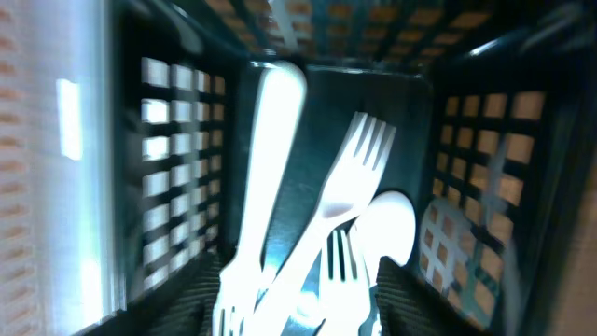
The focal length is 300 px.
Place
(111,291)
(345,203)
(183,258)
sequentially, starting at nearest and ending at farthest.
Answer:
1. (111,291)
2. (183,258)
3. (345,203)

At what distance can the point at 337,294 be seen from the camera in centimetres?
15.4

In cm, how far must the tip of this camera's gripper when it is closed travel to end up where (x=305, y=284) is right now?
7.9

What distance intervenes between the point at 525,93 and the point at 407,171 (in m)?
0.073

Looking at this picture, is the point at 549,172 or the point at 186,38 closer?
the point at 549,172

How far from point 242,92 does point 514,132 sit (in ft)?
0.382

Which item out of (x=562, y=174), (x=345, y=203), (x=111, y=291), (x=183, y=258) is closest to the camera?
(x=562, y=174)

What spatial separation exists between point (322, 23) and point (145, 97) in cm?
6.3

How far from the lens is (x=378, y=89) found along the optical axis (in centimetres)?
15.1

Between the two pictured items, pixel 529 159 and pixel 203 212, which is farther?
pixel 203 212

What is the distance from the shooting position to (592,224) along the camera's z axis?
72 mm

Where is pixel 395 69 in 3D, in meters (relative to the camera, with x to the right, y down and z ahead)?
(0.049, -0.047, 0.146)

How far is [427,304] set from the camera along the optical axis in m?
0.066

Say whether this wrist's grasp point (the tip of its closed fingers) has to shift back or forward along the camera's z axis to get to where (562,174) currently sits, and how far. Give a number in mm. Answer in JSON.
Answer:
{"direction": "back", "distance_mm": 20}

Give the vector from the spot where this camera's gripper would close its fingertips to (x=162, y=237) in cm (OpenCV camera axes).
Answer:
(-4.9, -0.9, 1.7)

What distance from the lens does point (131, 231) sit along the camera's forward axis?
9.7cm

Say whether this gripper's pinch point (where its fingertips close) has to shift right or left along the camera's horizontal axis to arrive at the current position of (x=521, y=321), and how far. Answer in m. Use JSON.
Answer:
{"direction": "right", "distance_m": 0.063}

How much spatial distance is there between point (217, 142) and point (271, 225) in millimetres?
52

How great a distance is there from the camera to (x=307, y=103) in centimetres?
15.7

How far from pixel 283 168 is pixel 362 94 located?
0.180 feet

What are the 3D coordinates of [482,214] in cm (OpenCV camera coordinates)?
(6.5, 1.6, 10.4)

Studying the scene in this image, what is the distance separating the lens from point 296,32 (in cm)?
11.3

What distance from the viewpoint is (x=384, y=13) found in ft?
0.293

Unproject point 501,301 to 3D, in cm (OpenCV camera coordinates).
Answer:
(6.3, 4.1, 9.1)

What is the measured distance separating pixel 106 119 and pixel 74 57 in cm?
12.5

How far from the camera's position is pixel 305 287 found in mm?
168
